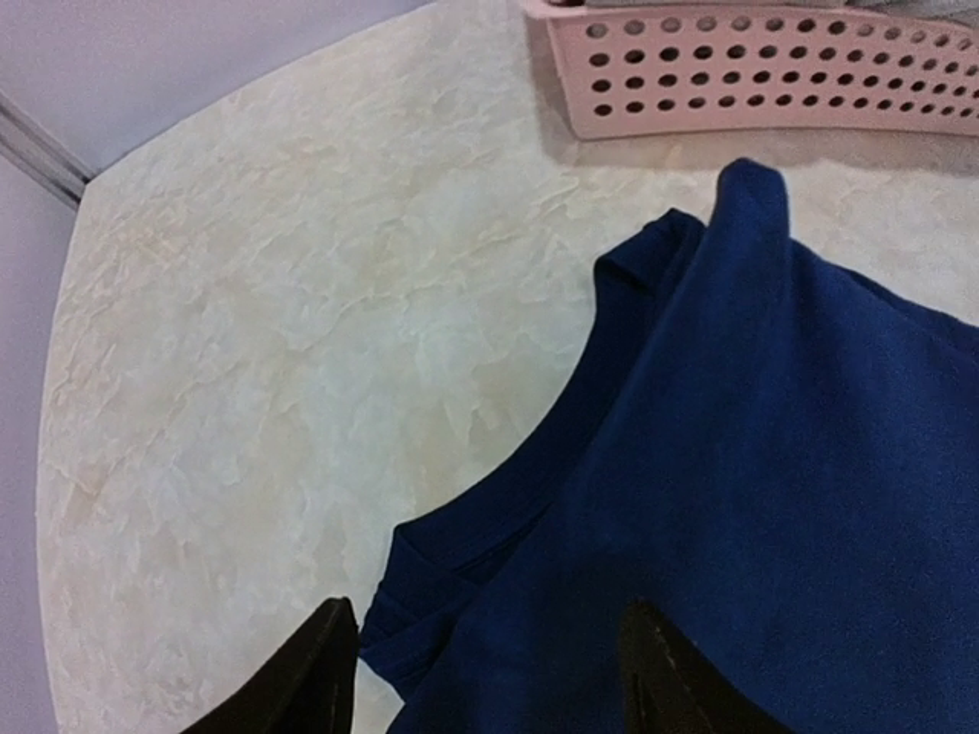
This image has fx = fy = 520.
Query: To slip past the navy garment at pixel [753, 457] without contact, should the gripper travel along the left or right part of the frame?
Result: left
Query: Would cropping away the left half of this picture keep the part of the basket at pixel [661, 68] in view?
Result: yes
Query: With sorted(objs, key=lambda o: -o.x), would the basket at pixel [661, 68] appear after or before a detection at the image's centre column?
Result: before
